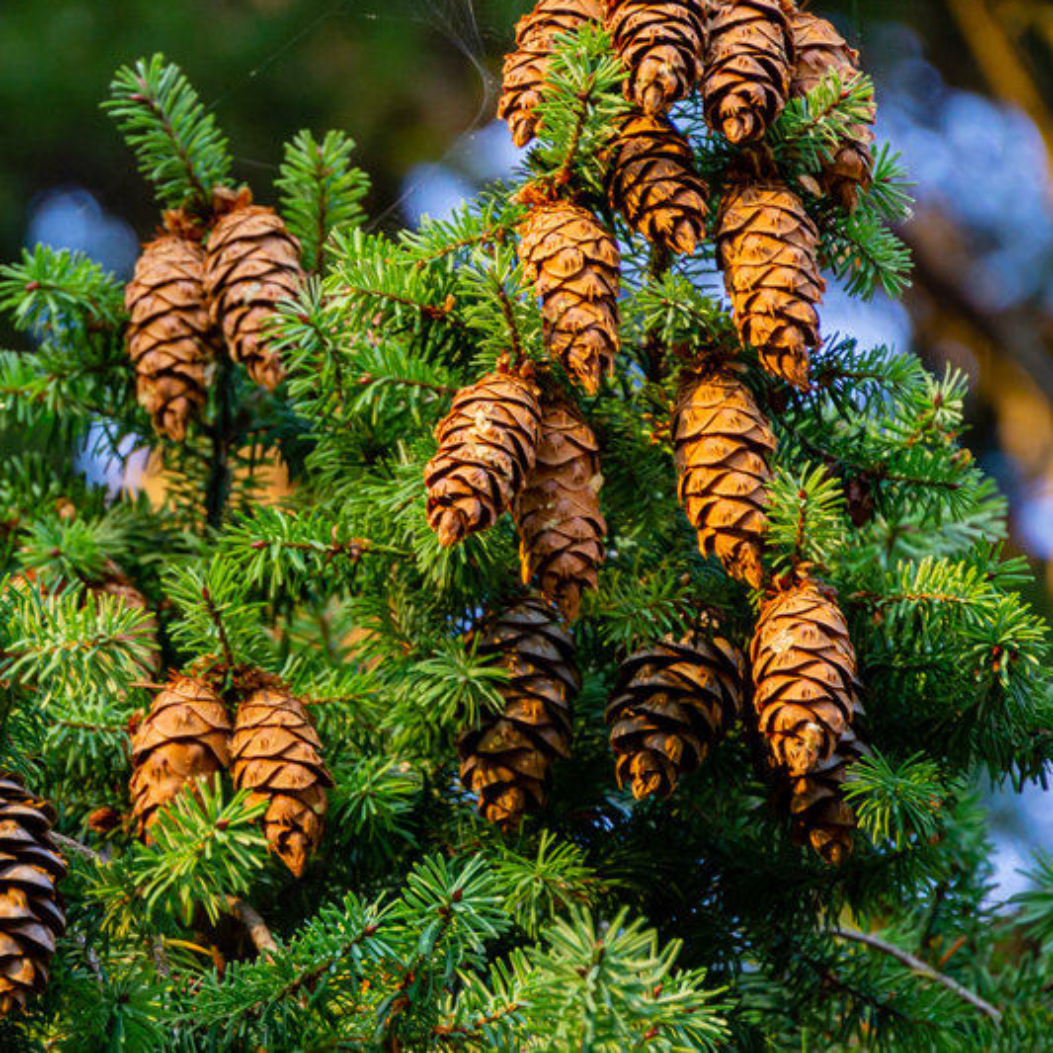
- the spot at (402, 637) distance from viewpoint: 23.9 in
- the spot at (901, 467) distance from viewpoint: 23.4 in
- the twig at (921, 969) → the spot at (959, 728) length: 3.9 in
